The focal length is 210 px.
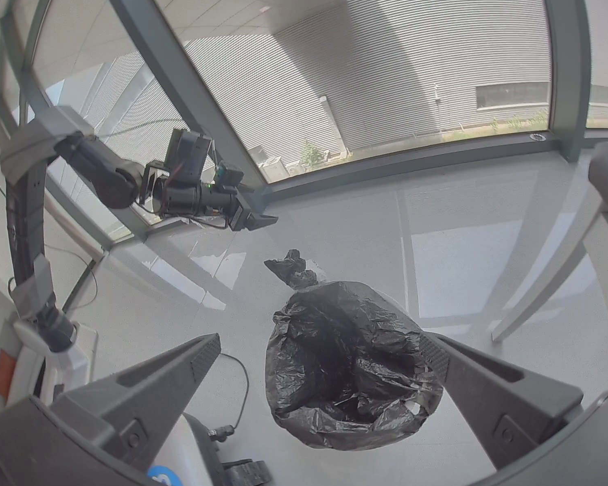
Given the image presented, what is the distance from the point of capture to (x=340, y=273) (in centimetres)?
59.8

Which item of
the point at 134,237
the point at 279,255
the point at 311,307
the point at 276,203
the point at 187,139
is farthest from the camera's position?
the point at 134,237

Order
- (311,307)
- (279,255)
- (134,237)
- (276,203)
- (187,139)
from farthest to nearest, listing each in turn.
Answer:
(134,237) → (276,203) → (279,255) → (311,307) → (187,139)

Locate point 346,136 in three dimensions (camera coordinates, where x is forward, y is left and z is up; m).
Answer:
(0.733, -0.160, 0.407)

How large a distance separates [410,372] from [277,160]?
34.63 inches

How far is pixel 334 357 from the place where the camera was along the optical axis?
1.000 ft

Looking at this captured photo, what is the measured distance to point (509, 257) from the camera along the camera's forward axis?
1.260 ft

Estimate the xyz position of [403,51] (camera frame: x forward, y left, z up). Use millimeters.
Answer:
(460, -306, 597)

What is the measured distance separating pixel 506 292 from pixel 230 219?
0.59 meters

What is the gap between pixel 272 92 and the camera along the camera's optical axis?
67.0cm

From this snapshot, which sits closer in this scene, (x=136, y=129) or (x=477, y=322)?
(x=477, y=322)

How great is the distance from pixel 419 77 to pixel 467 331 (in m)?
0.75

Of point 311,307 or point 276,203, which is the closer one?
point 311,307

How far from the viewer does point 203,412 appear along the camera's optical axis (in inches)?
19.17

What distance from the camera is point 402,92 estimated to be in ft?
1.83

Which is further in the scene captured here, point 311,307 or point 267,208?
point 267,208

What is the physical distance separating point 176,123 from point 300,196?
672 millimetres

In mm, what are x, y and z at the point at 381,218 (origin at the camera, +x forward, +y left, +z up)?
(645, -247, 79)

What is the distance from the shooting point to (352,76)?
56.8 centimetres

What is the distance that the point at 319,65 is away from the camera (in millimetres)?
564

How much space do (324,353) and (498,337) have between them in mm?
368

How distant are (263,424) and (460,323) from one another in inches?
20.36

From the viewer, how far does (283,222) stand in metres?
0.85
